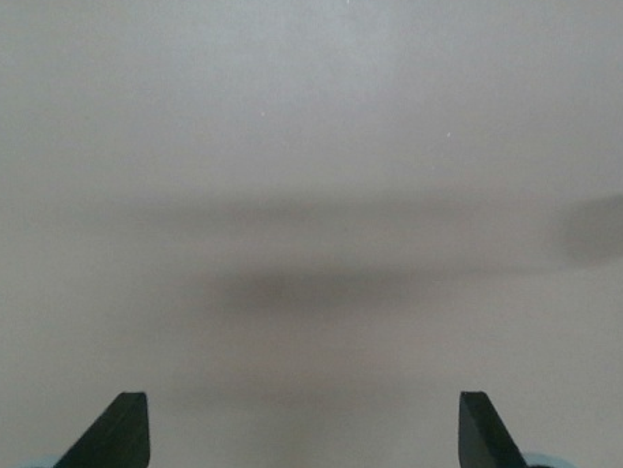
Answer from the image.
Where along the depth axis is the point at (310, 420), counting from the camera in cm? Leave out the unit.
65.5
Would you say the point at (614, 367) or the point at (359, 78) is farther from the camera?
point at (614, 367)
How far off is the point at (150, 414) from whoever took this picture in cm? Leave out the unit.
65.1
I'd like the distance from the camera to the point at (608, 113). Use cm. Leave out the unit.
54.9
